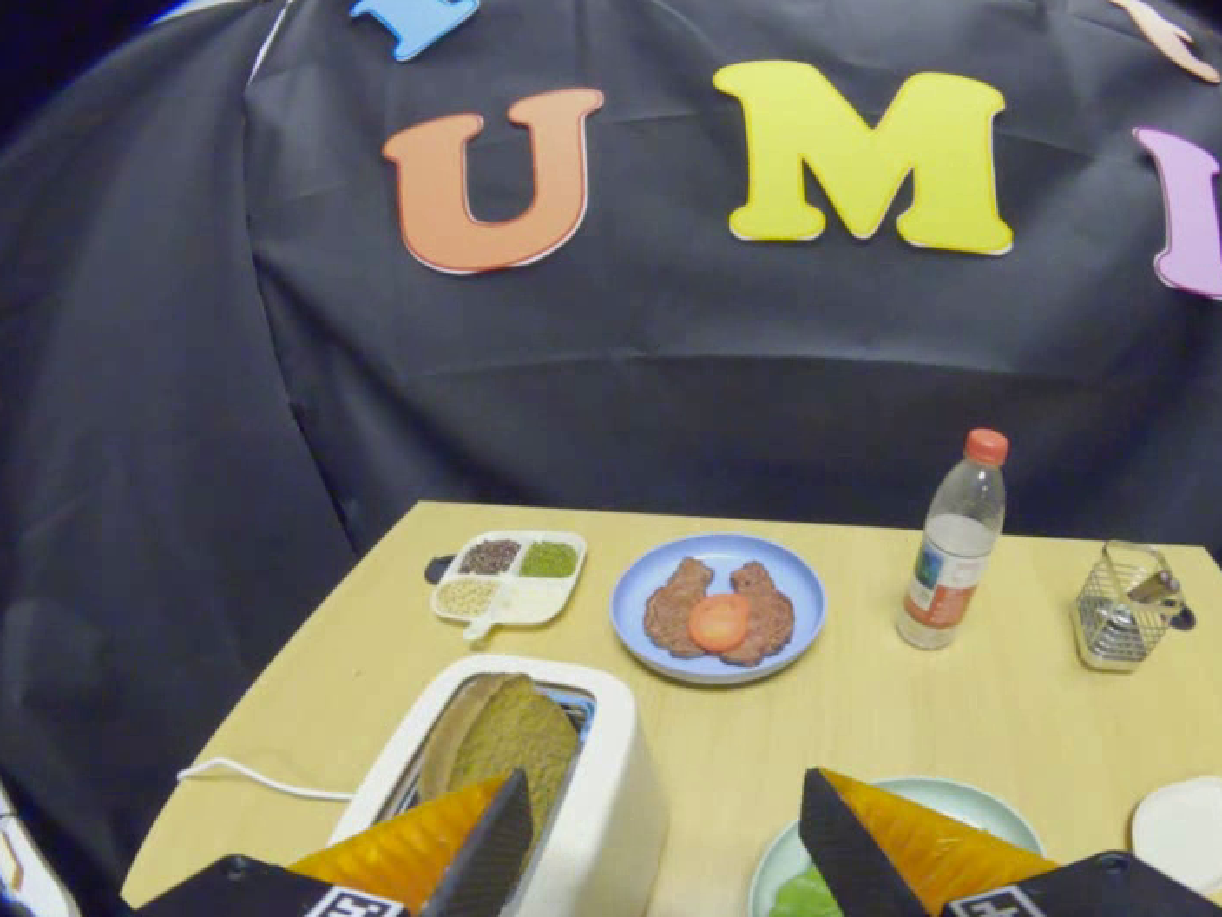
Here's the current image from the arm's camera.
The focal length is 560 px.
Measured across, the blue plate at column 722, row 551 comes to 205 mm.
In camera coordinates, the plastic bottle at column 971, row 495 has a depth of 387 mm.
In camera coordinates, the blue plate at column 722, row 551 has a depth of 609 mm.
